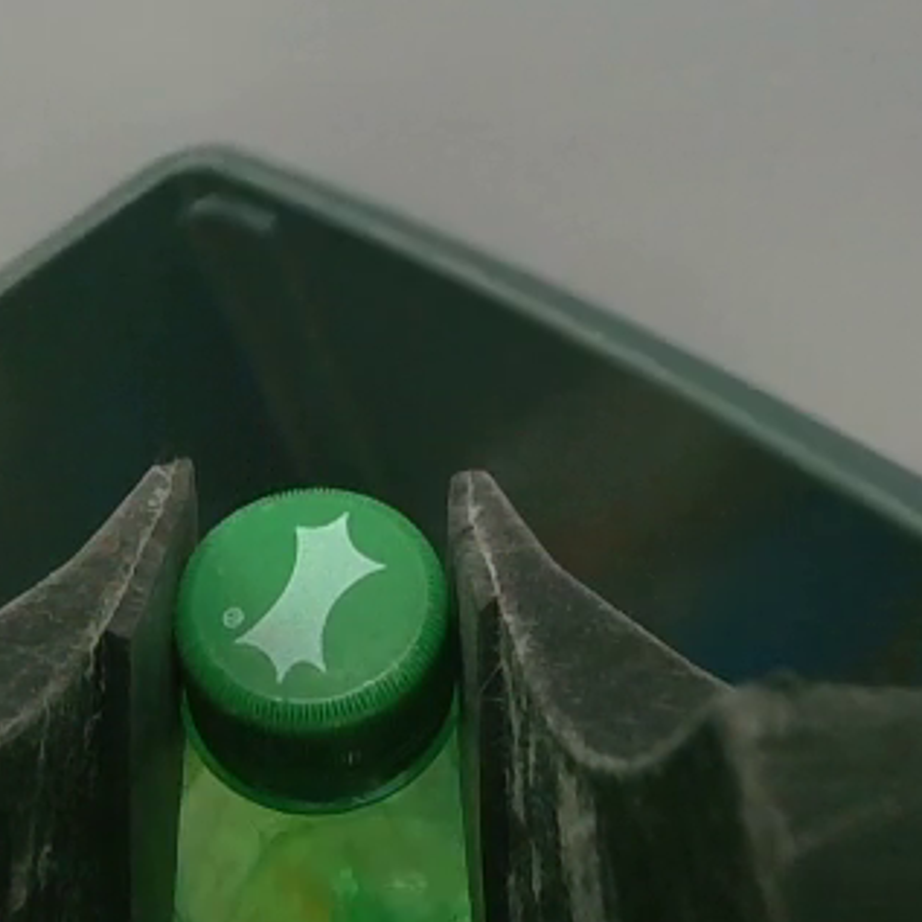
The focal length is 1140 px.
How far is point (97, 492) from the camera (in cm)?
39.3
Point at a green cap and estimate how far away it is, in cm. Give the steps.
Location: (312, 618)
Endpoints: (305, 490), (323, 809)
Apparent size = sqrt((323 - 305)^2 + (809 - 490)^2) = 320 px
True size ≈ 3.3 cm
Distance from the camera = focal length * true size / apparent size = 1140 * 3.3 / 320 = 11.8 cm
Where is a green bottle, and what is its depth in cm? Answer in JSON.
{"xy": [321, 882], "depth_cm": 12.3}
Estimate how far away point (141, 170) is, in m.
0.37
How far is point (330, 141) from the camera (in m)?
0.41
